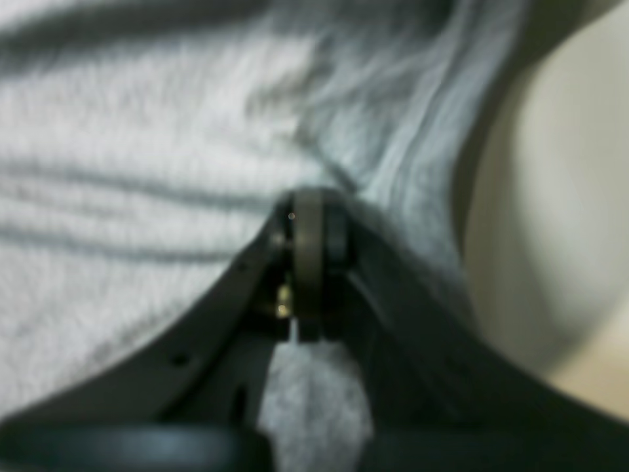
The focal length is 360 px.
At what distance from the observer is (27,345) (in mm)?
161

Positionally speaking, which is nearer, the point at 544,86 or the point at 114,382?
the point at 114,382

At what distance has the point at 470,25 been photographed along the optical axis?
0.380 ft

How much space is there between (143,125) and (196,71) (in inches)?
1.24

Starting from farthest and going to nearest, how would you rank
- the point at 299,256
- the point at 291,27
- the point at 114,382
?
1. the point at 291,27
2. the point at 299,256
3. the point at 114,382

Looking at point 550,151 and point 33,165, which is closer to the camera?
point 550,151

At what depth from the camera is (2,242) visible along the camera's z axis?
165mm

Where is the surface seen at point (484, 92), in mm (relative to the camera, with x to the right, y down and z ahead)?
(55, -47, 117)

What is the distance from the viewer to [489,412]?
0.048m

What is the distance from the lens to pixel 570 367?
0.115 metres

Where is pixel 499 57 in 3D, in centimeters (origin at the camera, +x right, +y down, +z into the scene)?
(6.1, -5.9, 11.8)

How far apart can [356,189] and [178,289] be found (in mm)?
82

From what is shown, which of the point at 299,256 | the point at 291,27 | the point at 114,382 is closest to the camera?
the point at 114,382

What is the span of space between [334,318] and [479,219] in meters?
0.061

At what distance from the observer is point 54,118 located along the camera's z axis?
0.160 m

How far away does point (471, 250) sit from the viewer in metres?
0.120

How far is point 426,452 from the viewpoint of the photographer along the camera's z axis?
3.8 centimetres

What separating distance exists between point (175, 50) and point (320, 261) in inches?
4.57

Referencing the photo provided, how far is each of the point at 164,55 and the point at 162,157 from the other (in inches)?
1.68

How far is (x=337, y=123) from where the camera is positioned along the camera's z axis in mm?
121

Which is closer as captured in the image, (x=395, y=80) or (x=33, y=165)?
(x=395, y=80)

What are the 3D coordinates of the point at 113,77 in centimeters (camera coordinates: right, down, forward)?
(-8.6, -6.8, 15.4)

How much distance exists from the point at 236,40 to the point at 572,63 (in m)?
0.118
